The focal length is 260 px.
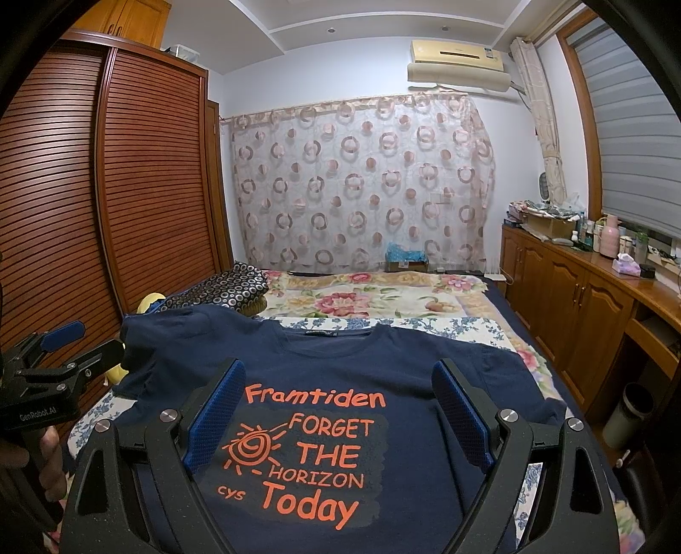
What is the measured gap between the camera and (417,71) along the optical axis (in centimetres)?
143.2

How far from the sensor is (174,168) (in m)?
0.991

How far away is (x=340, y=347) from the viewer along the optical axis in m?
0.435

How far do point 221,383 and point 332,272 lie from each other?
2.205m

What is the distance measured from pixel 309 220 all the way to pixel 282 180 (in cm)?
42.3

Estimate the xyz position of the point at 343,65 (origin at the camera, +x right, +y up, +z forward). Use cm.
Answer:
(1.8, 186.9, 162.1)

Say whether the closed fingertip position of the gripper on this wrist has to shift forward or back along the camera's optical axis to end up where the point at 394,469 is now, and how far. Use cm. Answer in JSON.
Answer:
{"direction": "forward", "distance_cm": 8.6}

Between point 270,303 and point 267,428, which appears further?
point 270,303

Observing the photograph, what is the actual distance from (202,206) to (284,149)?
106.2 cm

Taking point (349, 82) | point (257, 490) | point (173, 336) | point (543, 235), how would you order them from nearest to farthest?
point (257, 490) < point (173, 336) < point (543, 235) < point (349, 82)

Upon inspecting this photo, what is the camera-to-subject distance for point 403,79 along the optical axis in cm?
158.8

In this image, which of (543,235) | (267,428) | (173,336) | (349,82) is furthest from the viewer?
(349,82)

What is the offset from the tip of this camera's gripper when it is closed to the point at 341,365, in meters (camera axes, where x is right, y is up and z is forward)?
(0.000, -0.078, 0.259)

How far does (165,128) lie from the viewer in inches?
34.01

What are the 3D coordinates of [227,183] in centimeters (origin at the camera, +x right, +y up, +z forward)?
(-104.4, 96.9, 212.5)

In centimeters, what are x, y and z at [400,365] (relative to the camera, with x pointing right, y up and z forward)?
(8.7, -11.3, 37.1)

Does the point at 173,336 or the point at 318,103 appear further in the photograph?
the point at 318,103

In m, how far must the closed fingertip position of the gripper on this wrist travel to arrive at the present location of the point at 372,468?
0.173

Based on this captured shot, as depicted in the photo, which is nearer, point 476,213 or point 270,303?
point 270,303

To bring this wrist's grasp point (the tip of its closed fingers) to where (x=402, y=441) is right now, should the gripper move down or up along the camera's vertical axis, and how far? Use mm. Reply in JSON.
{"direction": "down", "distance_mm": 129}

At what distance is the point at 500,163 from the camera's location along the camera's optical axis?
66.55 inches

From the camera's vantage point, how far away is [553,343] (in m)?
1.135

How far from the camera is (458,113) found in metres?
1.606

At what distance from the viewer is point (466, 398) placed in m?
0.085

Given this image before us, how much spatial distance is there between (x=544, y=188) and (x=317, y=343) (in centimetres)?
221.1

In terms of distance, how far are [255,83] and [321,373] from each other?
255.2cm

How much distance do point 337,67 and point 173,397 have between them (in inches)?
95.35
